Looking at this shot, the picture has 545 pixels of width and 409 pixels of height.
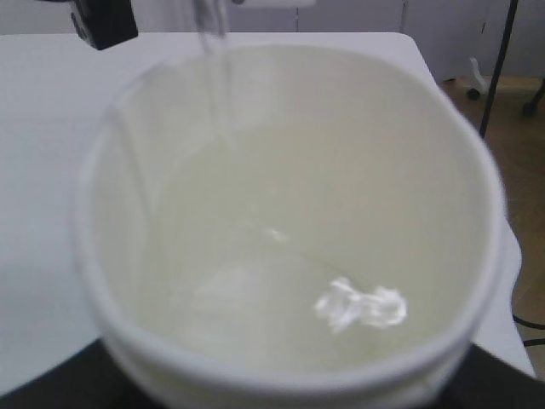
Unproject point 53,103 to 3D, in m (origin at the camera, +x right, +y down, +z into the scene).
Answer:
(-0.223, -0.089, 0.431)

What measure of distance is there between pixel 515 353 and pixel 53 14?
72.8 cm

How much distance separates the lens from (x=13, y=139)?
0.380m

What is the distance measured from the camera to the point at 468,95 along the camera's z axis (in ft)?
5.113

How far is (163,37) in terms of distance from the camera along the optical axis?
1.840ft

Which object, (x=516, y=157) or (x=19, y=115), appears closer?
(x=19, y=115)

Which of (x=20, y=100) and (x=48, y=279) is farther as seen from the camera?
(x=20, y=100)

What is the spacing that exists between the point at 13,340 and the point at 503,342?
0.258m

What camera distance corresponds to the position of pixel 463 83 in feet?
5.073

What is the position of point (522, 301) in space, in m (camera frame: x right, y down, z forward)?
(0.569, 0.252, 0.964)

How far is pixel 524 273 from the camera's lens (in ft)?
3.337

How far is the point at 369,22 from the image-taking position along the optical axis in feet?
4.297

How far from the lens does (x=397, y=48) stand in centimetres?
50.3

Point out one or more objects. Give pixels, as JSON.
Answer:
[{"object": "cup", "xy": [478, 256]}, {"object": "stream", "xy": [216, 77]}, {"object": "dark stand pole", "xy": [500, 59]}]

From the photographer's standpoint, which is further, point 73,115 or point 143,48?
point 143,48

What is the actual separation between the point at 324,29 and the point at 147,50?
892 millimetres

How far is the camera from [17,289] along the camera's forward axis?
252mm

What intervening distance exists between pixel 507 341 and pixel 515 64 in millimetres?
1639
